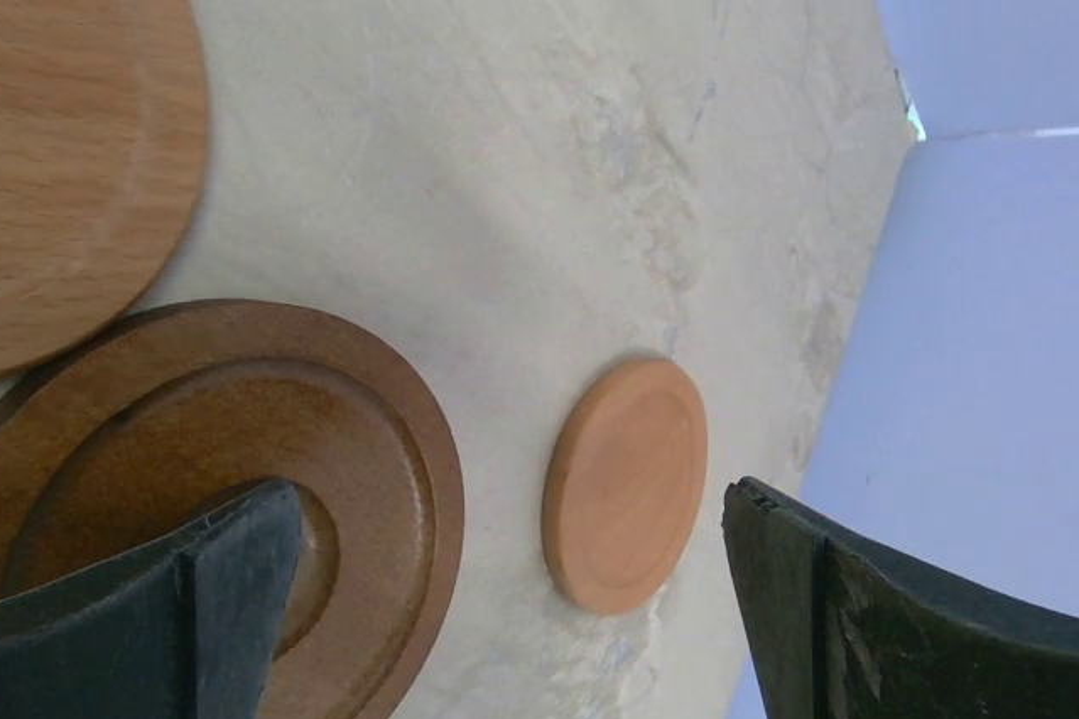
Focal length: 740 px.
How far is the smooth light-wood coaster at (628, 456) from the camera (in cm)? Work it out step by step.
True size: about 8.5 cm
Opposite edges: (596, 611), (652, 360)
Apparent size = sqrt((652 - 596)^2 + (611 - 360)^2) = 257 px
Depth = focal length * true size / apparent size = 740 * 8.5 / 257 = 24.5 cm
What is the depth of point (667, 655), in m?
0.30
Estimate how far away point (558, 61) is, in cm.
19.5
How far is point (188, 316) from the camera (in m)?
0.13
